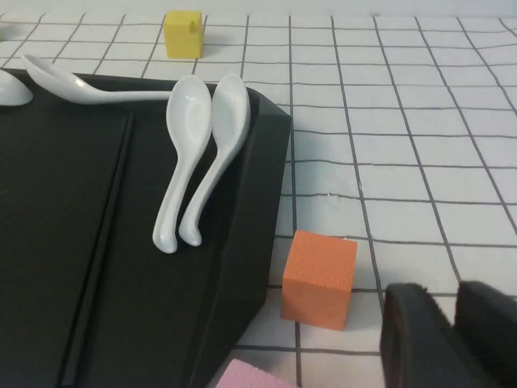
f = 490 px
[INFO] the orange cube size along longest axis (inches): 2
